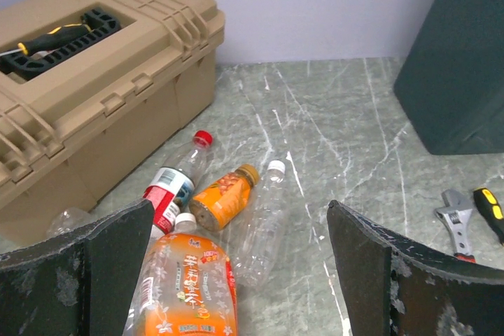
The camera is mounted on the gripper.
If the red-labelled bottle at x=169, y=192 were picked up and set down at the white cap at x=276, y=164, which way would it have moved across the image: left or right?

right

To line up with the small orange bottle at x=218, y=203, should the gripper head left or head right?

left

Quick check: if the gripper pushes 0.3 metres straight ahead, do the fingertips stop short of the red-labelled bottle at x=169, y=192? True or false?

false

